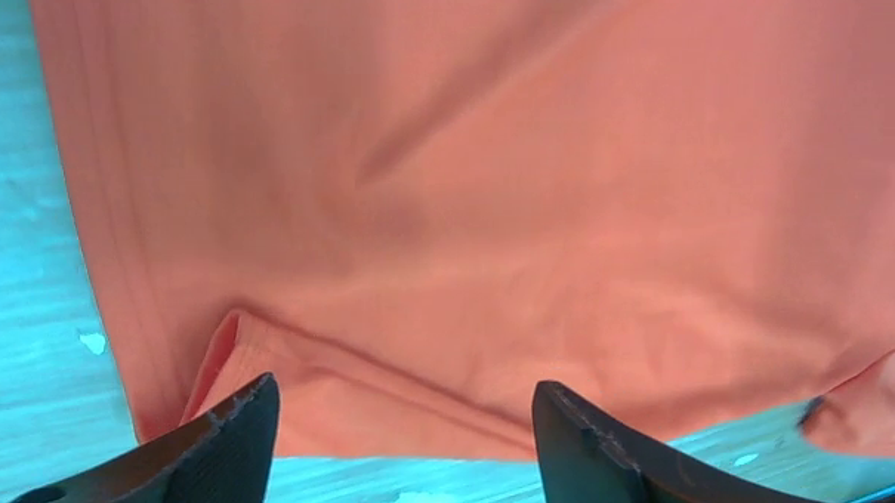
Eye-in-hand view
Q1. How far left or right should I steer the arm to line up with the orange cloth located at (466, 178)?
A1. My estimate is 2.0 centimetres right.

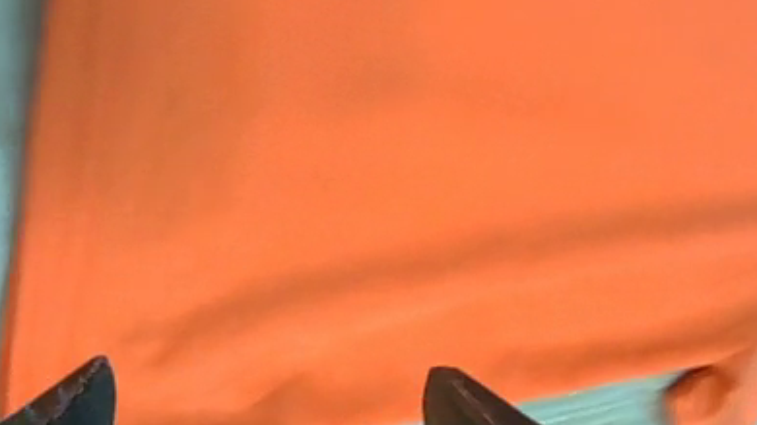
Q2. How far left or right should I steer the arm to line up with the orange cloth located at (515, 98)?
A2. My estimate is 7.9 centimetres right.

